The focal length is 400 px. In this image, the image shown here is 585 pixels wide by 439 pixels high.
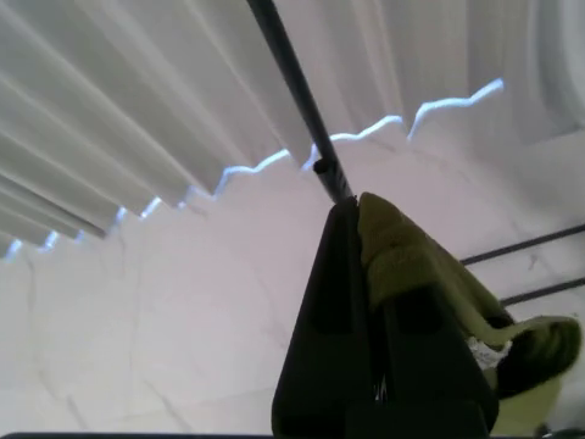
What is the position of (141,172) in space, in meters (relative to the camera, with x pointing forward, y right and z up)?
(1.500, -0.547, 0.172)

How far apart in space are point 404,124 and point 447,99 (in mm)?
177

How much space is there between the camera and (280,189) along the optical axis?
151.3cm

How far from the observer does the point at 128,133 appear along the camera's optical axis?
1.341m

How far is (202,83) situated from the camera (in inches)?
47.95

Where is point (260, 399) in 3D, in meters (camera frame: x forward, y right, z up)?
(1.185, -0.092, -0.538)

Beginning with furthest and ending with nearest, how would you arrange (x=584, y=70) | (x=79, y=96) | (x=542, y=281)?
1. (x=79, y=96)
2. (x=542, y=281)
3. (x=584, y=70)

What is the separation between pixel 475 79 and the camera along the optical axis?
4.229 ft

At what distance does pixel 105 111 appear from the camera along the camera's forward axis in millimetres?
1249

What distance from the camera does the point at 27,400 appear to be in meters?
1.498

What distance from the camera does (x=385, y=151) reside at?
1417mm

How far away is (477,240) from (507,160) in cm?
30.7

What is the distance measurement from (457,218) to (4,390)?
1.760 meters

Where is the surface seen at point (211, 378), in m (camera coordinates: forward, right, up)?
(1.273, -0.252, -0.506)

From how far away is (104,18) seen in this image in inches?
40.22

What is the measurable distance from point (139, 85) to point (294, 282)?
2.513 feet

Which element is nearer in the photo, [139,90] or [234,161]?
[139,90]

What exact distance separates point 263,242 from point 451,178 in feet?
2.246

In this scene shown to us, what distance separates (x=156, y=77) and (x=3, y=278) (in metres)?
1.303

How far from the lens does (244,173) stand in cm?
161.6

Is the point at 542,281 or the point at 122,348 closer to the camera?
the point at 542,281

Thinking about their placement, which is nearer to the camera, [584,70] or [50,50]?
[584,70]

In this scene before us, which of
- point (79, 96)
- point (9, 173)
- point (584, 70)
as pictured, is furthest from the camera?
point (9, 173)
